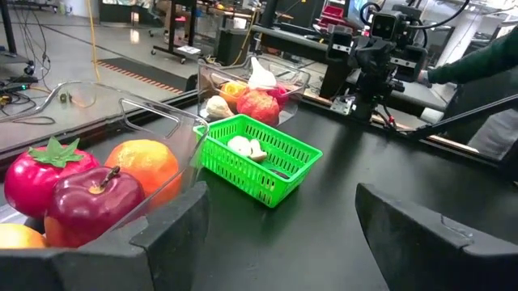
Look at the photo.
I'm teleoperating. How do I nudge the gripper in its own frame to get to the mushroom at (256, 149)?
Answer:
left 0.8 inches / down 3.5 inches / forward 11.4 inches
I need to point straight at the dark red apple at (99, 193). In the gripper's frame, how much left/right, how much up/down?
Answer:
left 4.9 inches / down 1.5 inches
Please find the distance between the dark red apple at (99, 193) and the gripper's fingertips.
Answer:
approx 5.7 inches
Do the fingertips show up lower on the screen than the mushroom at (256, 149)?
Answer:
yes
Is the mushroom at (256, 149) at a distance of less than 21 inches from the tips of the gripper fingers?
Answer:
yes
